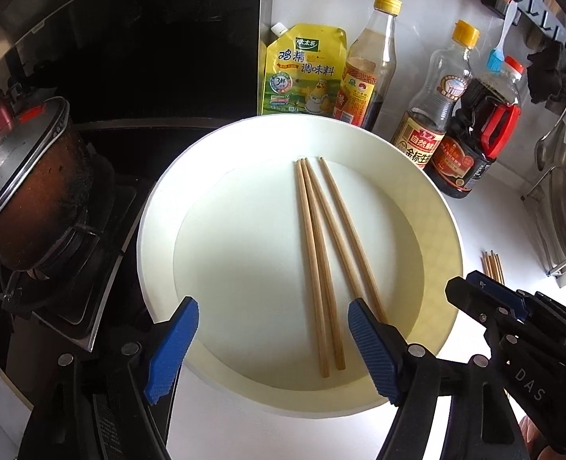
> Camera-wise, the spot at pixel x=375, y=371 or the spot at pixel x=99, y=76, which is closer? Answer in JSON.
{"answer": "spot at pixel x=375, y=371"}
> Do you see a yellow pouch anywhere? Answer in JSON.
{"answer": true}
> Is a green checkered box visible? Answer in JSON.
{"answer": false}
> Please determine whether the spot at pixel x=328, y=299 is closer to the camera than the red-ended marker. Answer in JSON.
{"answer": null}
